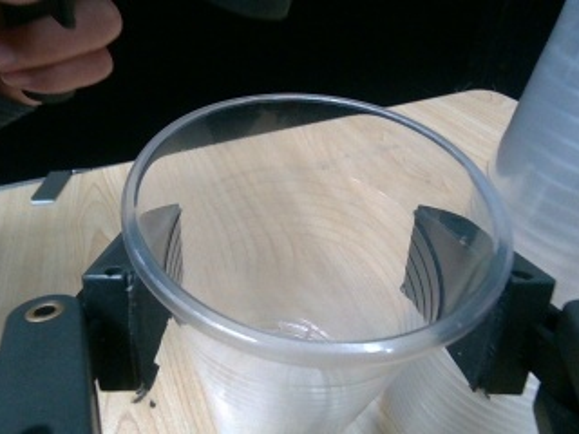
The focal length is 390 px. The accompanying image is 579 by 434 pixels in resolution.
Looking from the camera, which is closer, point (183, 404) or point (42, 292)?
point (183, 404)

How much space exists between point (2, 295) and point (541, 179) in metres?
0.298

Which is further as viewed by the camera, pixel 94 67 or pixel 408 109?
pixel 408 109

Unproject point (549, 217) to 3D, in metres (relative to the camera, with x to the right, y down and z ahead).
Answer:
(0.064, 0.000, 0.103)

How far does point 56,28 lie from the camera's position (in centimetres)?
14.6

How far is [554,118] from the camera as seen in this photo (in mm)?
97

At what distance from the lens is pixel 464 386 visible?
0.137 m

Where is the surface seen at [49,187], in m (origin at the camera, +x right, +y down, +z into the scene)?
(-0.219, -0.027, 0.340)

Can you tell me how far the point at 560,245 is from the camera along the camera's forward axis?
0.339 ft

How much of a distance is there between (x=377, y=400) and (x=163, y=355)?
11.6 centimetres

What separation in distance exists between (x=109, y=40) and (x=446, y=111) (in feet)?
1.303

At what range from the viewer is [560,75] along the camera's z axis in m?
0.096

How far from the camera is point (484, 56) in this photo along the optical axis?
128.3 cm

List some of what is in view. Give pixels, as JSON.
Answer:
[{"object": "single clear cup", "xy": [308, 272]}]

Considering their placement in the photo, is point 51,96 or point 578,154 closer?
point 578,154

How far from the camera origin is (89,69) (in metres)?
0.162

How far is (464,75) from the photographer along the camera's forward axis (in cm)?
135.1

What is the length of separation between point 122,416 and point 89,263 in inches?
4.76
